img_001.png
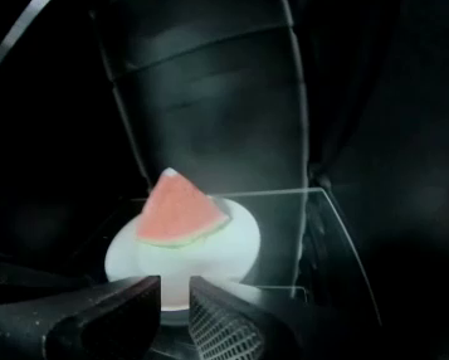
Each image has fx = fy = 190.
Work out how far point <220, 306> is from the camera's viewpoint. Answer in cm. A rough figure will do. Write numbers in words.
Eight centimetres.
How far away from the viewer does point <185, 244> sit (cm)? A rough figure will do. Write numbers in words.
Nineteen centimetres.
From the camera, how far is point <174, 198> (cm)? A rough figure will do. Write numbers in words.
Eighteen centimetres.
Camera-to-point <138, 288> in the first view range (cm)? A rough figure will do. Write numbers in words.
Eight centimetres.
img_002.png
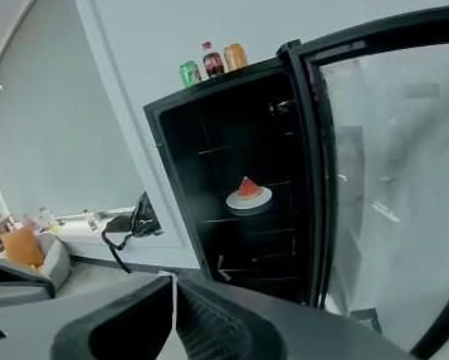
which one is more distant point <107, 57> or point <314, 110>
Point <107, 57>.
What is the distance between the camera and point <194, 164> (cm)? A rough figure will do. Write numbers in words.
Sixty-four centimetres.
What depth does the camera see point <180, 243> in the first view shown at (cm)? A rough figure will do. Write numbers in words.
Eighteen centimetres.
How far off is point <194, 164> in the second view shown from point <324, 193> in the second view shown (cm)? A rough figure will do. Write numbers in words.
Forty centimetres.
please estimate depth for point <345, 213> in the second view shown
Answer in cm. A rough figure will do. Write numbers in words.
Forty-five centimetres.
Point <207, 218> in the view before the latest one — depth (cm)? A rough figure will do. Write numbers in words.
Nineteen centimetres.
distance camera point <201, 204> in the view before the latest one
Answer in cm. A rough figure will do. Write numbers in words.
Nineteen centimetres.
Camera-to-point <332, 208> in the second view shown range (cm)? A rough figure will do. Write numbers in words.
Forty-four centimetres.
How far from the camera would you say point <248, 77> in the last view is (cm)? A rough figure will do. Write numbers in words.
Forty centimetres.
